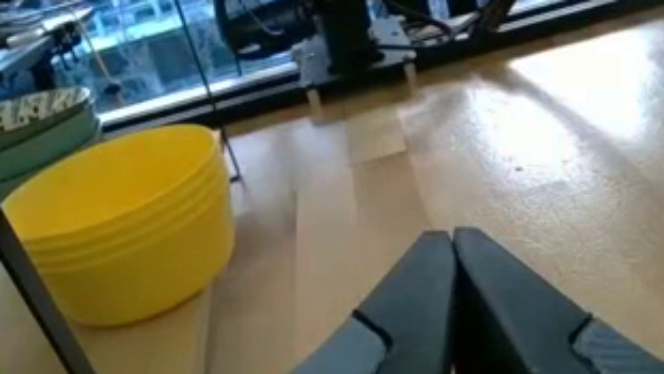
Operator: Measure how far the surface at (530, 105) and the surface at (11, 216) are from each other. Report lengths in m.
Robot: approximately 0.425 meters
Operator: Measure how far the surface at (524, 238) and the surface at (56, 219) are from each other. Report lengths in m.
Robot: approximately 0.283 meters
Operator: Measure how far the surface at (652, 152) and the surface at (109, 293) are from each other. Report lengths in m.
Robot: approximately 0.370 meters
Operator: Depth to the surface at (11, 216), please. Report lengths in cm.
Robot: approximately 39.2 centimeters
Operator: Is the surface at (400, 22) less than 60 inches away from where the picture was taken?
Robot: yep
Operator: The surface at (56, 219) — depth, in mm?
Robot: approximately 416 millimeters
